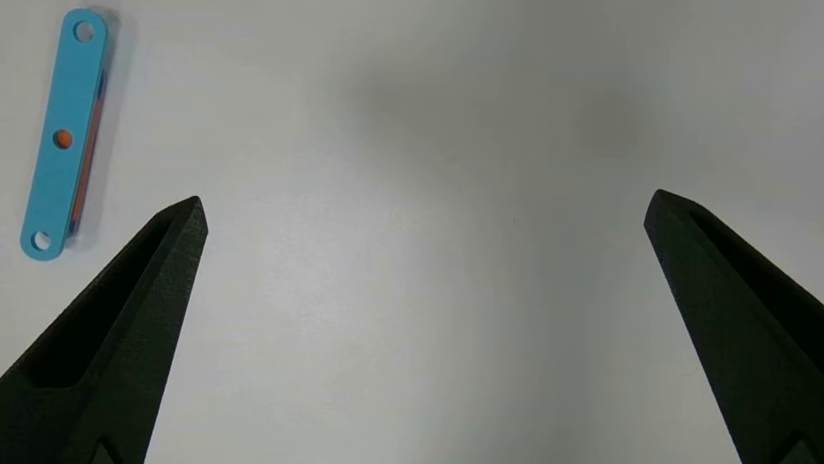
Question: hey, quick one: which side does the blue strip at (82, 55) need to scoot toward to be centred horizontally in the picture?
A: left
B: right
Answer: B

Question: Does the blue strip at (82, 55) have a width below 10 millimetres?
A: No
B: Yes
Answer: A

